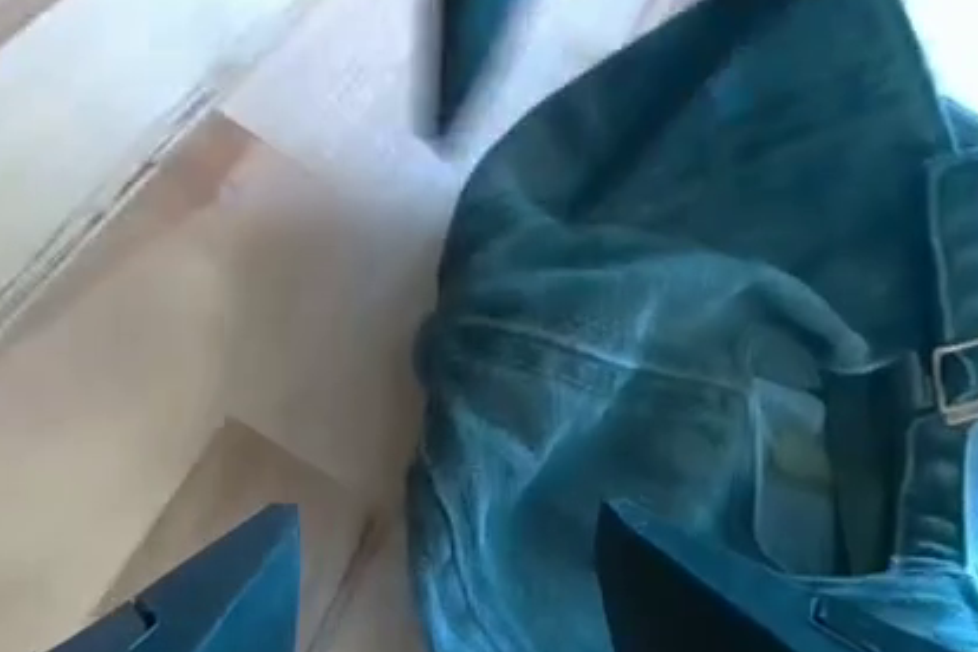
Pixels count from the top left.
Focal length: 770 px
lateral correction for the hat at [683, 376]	Right.
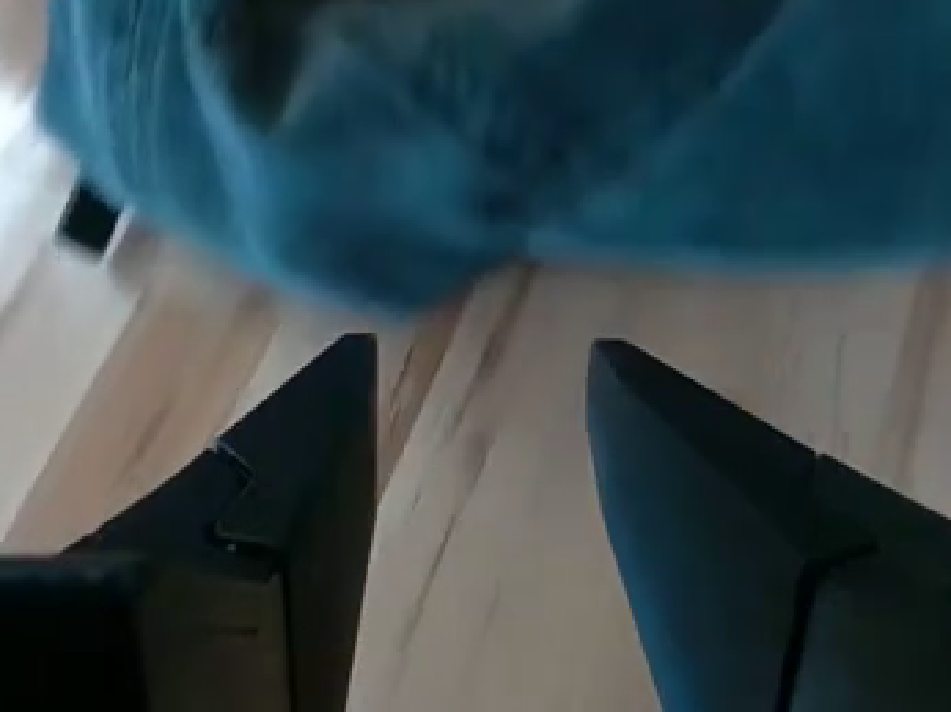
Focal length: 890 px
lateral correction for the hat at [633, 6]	Right.
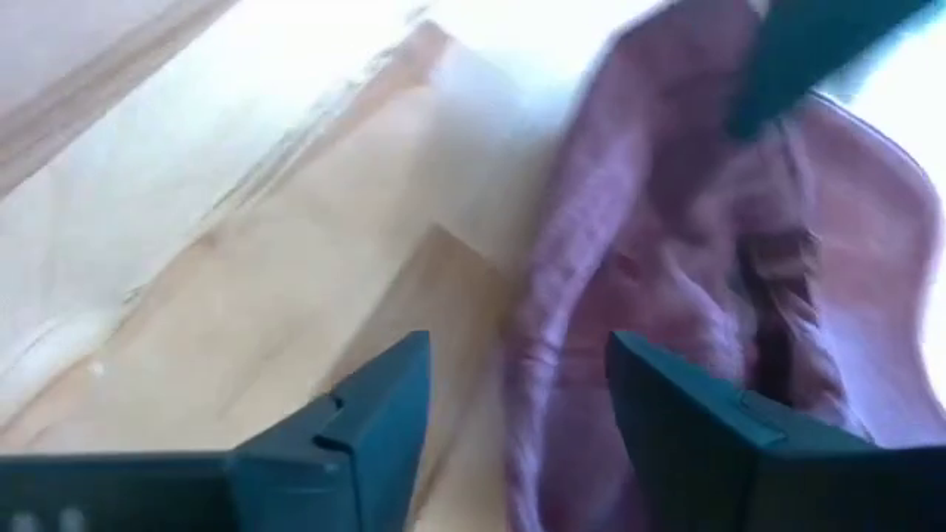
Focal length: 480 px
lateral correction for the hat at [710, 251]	Right.
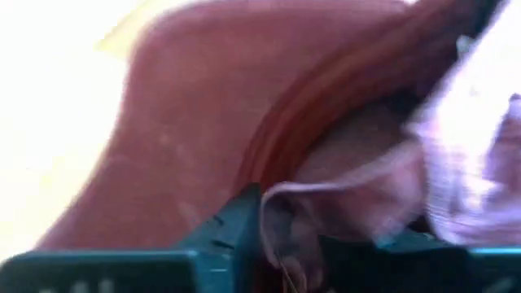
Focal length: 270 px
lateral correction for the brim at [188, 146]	Left.
